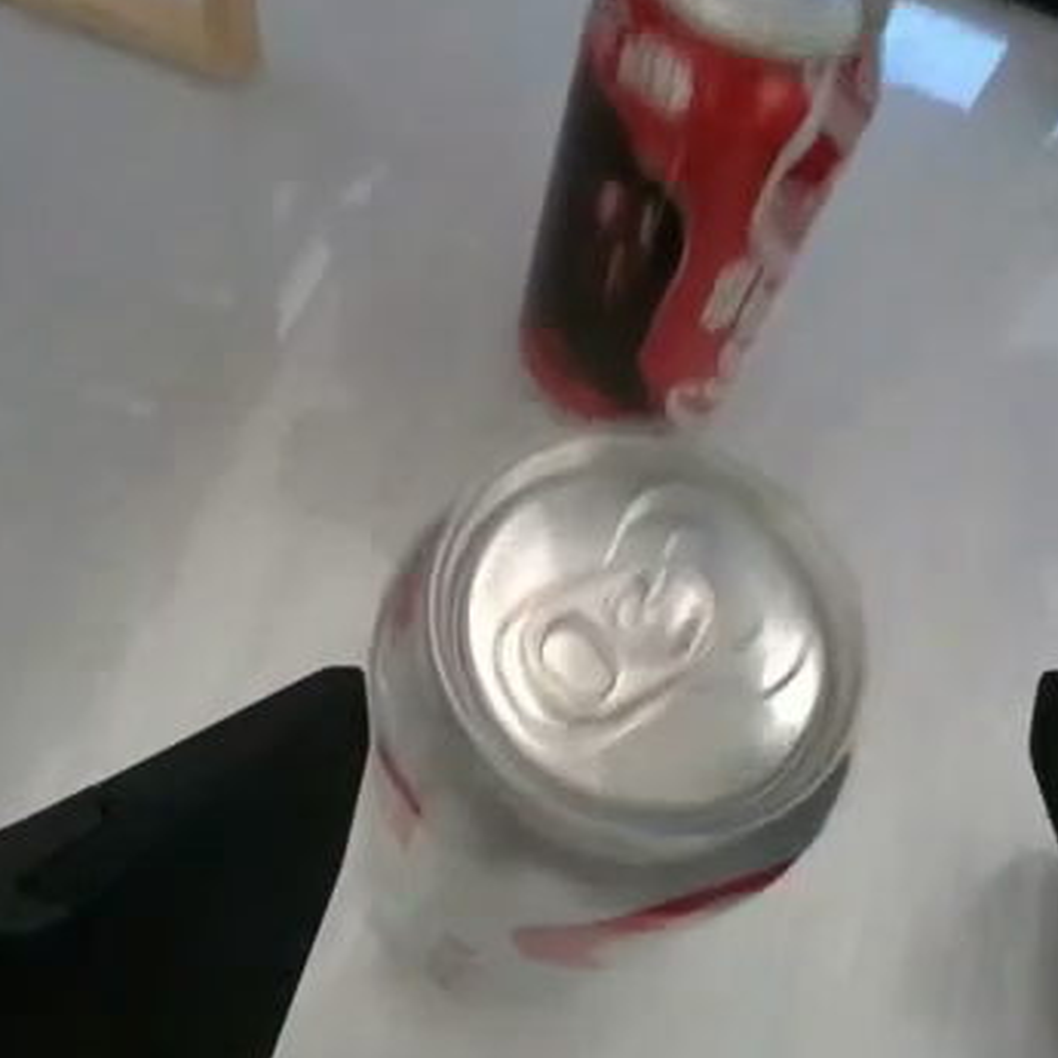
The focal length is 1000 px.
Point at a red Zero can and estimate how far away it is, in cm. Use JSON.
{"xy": [728, 75], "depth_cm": 18.8}
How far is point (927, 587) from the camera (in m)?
0.284
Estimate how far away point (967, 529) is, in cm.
29.8
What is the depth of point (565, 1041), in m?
0.204
